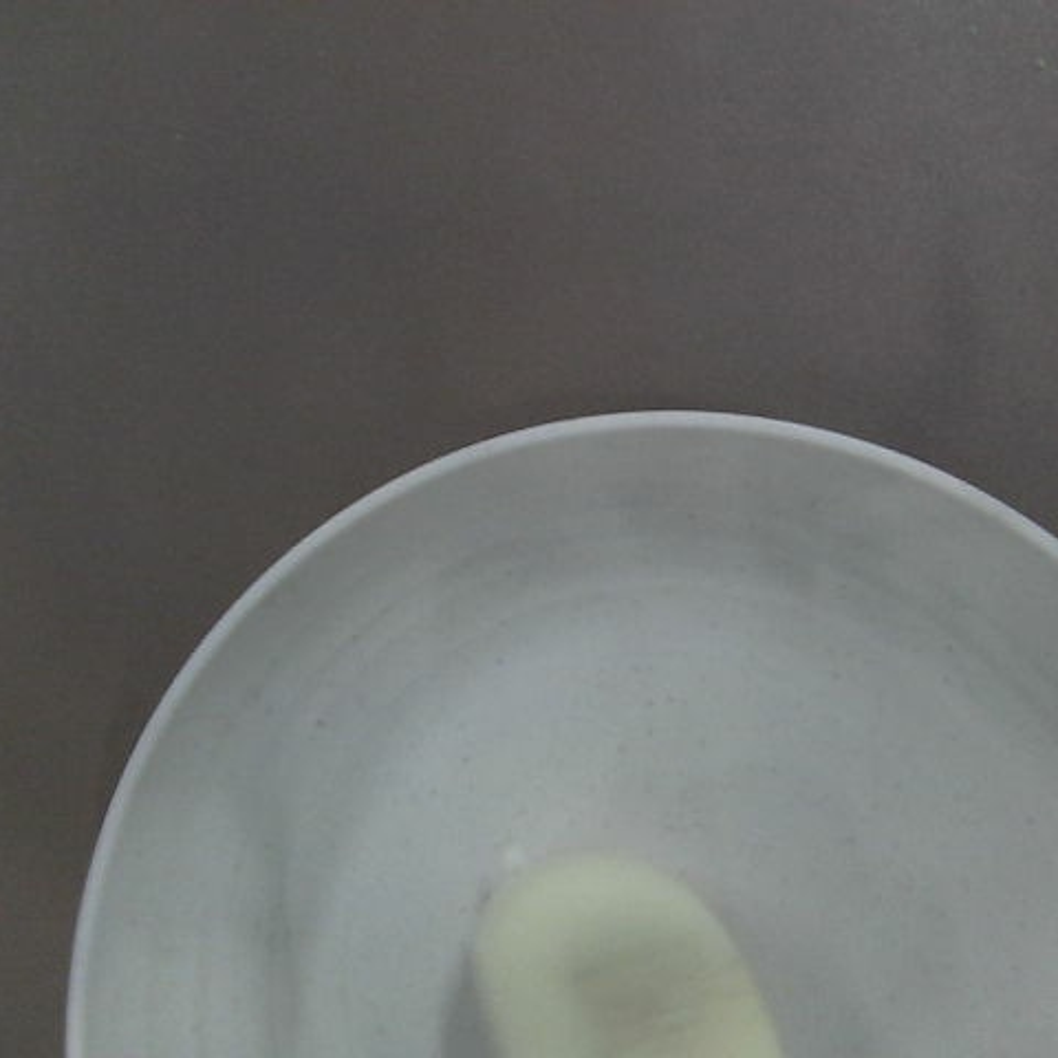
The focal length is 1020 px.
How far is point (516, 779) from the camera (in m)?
0.19
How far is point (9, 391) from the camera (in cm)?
21.4
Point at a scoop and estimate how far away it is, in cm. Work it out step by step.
Pixel: (602, 959)
Endpoints: (474, 956), (741, 956)
Span in pixels = 741 - 474 = 267 px
Real span: about 4.7 cm
Depth = focal length * real span / span in pixels = 1020 * 4.7 / 267 = 18.0 cm
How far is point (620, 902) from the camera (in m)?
0.18
